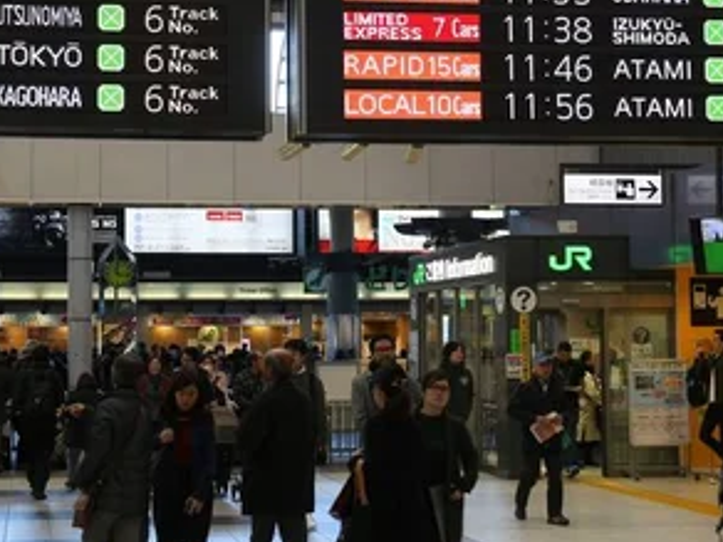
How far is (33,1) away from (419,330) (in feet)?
49.5

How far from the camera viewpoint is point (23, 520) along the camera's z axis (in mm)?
12677

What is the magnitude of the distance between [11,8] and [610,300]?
41.8ft

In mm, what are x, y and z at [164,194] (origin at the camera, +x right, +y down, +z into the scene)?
(-2303, -900, 16207)

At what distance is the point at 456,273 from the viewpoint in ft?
61.3

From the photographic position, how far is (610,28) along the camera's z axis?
6456 mm

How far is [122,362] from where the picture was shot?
7.85 meters

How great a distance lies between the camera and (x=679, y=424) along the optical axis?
1670 centimetres

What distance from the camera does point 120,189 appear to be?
16.2 m

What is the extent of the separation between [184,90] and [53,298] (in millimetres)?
29532

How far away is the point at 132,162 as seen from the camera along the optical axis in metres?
16.2

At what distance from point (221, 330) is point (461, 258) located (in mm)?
18169

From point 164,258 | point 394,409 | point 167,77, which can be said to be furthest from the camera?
point 164,258

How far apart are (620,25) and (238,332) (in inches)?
1178

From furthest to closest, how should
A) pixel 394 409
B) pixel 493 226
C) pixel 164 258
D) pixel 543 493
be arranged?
pixel 164 258 > pixel 493 226 > pixel 543 493 > pixel 394 409

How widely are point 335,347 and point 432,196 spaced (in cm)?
1402

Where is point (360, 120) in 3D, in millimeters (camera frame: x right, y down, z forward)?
(-7, -653, 6053)

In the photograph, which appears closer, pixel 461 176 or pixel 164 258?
pixel 461 176

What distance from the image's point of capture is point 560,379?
13.5 metres

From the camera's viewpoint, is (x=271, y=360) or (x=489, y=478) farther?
(x=489, y=478)

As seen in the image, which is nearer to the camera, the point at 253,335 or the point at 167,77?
the point at 167,77

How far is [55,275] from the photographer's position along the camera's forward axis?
3435 centimetres

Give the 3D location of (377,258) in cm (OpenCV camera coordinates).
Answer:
(36, -29, 3234)
